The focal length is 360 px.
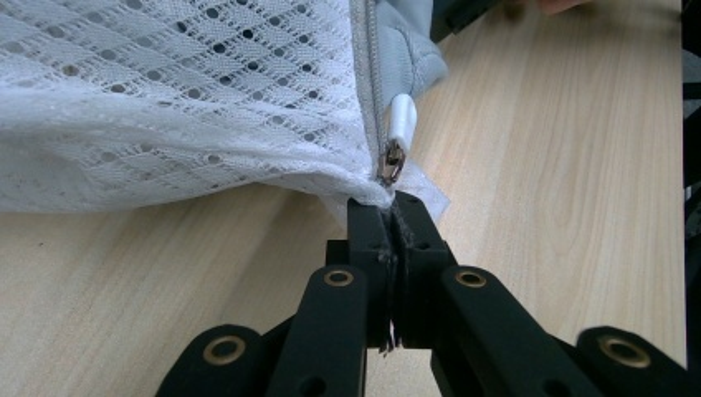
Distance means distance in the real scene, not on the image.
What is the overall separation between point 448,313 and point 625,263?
147 mm

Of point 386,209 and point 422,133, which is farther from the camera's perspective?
point 422,133

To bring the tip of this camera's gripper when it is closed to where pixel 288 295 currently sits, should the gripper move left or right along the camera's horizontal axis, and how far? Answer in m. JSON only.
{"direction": "left", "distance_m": 0.030}

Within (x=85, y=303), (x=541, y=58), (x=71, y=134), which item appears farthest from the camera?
(x=541, y=58)

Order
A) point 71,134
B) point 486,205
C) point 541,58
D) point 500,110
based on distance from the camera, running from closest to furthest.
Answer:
point 71,134, point 486,205, point 500,110, point 541,58

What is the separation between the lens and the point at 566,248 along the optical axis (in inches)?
6.18

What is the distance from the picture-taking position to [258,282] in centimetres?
11.9

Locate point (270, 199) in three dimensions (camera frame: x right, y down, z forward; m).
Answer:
(-0.029, 0.000, 0.129)

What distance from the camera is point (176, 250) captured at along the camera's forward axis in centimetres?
11.5

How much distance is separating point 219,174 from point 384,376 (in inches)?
3.31

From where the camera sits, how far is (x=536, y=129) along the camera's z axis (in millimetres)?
176

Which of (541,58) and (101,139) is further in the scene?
(541,58)

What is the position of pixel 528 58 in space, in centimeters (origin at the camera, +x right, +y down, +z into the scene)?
(9.6, -7.6, 19.3)

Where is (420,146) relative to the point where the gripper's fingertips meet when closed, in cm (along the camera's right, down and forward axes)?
(2.0, -3.0, 4.1)

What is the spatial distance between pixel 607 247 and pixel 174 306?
18.1 centimetres

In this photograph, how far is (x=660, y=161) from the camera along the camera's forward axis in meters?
0.194

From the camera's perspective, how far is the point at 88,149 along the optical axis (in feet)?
0.272

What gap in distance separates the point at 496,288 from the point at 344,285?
0.091 feet

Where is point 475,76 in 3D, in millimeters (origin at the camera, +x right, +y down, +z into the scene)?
(62, -60, 177)

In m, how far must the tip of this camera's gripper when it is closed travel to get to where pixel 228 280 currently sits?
0.053

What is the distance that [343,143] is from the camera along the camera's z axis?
0.095 meters

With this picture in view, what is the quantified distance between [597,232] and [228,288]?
0.532 ft

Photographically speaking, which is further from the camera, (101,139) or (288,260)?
(288,260)

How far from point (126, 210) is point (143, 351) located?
0.143 feet

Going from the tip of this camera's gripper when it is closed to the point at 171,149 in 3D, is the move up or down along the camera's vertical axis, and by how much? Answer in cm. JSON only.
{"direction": "up", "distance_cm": 1.9}

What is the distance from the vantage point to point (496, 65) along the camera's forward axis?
18.4 cm

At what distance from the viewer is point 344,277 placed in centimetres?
7.0
